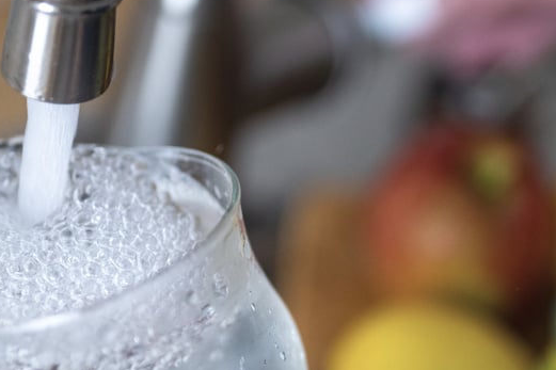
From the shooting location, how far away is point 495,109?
25.5 inches

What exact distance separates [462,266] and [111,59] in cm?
33

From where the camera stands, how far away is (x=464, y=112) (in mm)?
641

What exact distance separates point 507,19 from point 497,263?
0.57ft

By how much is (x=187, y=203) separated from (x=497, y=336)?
0.25 meters

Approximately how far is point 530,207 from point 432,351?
0.13 m

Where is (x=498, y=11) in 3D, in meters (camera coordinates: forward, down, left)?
(0.61, -0.10, -0.13)

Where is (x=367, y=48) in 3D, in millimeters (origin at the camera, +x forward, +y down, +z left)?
(554, -71, -46)

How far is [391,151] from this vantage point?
686 millimetres

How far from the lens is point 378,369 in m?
0.42

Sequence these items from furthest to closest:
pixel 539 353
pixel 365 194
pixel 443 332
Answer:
1. pixel 365 194
2. pixel 539 353
3. pixel 443 332

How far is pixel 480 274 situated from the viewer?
1.71 feet

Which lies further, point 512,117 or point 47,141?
point 512,117

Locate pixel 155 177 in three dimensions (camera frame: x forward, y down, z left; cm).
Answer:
(25, 0, 3)

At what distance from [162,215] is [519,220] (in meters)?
0.32

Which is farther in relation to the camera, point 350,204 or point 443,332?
point 350,204

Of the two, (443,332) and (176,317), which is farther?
(443,332)

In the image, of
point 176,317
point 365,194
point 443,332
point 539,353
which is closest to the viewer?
point 176,317

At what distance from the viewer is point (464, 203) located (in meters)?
0.53

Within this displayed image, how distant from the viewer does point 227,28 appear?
18.2 inches

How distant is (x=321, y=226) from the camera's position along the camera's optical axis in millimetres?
563

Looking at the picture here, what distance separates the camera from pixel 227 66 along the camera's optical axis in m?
0.48
